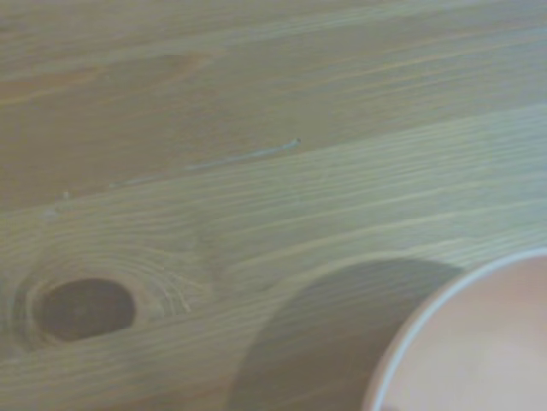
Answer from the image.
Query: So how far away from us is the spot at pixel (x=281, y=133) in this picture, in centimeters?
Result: 20
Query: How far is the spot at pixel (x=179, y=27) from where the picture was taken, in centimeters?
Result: 20
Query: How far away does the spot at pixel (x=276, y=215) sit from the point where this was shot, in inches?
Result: 8
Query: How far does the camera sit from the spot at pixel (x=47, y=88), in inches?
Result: 7
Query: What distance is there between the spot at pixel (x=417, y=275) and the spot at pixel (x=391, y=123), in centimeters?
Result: 6
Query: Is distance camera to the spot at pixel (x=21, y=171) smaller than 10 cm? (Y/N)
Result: N
